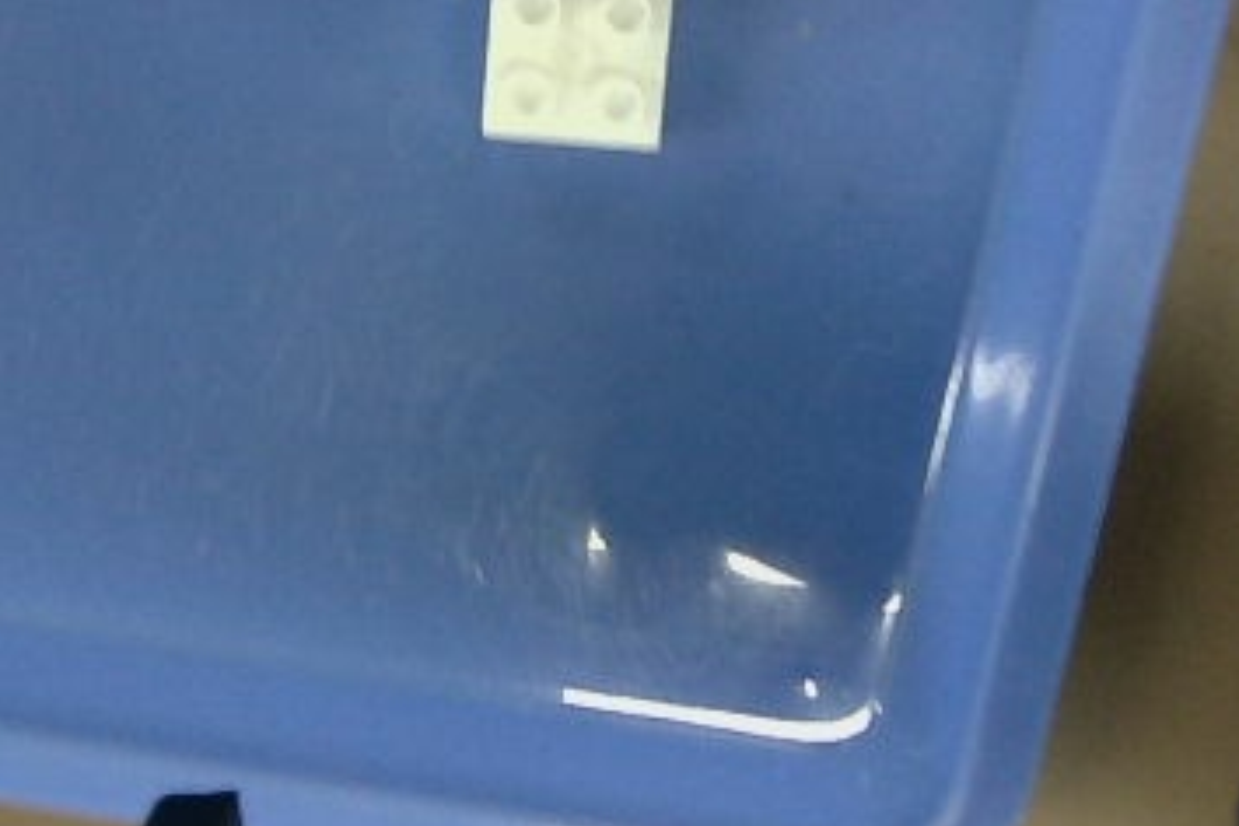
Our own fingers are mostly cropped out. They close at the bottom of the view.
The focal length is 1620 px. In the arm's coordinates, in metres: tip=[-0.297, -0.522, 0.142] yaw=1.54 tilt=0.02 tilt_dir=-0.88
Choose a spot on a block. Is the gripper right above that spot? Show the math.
Block: at (579, 29)
Going straight down, the gripper lands at: (699, 417)
Gap right in the image ≈ -0.020 m
Gap up in the image ≈ 0.077 m
Image right, in the arm's axes = (cos(yaw), sin(yaw)) = (cos(1.54), sin(1.54)) = (0.031, 1.000)
Image up, in the arm's axes = (-sin(yaw), cos(yaw)) = (-1.000, 0.031)
Move = gap right × image right + gap up × image up = -0.020 × (0.031, 1.000) + 0.077 × (-1.000, 0.031) = (-0.078, -0.018) m
New position = tip + move = (-0.297, -0.522) + (-0.078, -0.018) = (-0.375, -0.540) m
Distance to move = √((-0.078)² + (-0.018)²) = 0.080 m
Lined up (within 0.02 m)? 0.080 ≥ 0.02, so no
